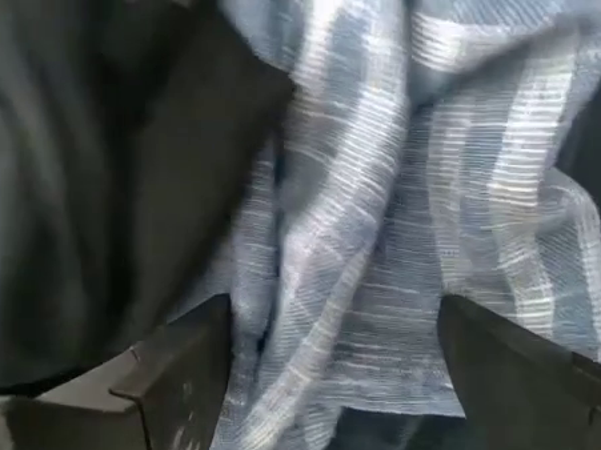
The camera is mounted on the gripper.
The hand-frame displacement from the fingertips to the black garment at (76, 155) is 6.0 centimeters left, 4.0 centimeters up and 0.1 centimeters forward.
